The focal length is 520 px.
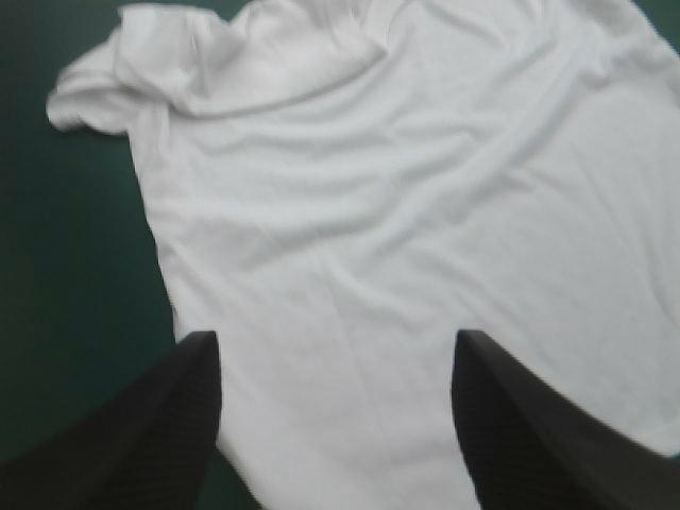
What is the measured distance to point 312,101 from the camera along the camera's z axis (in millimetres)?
450

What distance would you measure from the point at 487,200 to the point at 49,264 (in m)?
0.351

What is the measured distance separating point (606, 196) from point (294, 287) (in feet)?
0.889

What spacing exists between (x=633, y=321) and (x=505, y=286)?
0.330ft

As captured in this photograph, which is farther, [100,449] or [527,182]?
[527,182]

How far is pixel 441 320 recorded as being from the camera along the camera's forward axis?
40.4 centimetres

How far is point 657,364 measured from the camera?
40.0 centimetres

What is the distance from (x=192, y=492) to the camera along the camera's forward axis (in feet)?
0.333

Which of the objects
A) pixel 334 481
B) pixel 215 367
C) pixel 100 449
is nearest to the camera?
pixel 100 449

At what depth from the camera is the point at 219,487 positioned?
36.2cm

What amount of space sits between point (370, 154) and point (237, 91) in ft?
0.412

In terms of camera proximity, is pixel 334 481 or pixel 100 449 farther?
pixel 334 481

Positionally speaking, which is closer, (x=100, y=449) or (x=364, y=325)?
(x=100, y=449)

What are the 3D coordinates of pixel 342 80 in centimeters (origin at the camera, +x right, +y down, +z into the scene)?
(0.6, -12.9, 45.5)

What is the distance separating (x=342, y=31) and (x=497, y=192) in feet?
0.655

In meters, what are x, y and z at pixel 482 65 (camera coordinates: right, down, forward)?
(0.129, -0.143, 0.462)

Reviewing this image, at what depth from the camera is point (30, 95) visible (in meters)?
0.454

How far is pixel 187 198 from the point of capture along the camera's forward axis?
0.430 m

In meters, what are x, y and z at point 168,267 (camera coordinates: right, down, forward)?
(-0.130, 0.030, 0.410)

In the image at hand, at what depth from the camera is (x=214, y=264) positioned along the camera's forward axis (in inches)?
16.23

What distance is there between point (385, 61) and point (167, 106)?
192mm

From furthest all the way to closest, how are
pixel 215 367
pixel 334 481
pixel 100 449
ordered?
1. pixel 334 481
2. pixel 215 367
3. pixel 100 449

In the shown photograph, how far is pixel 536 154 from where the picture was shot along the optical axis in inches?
17.92
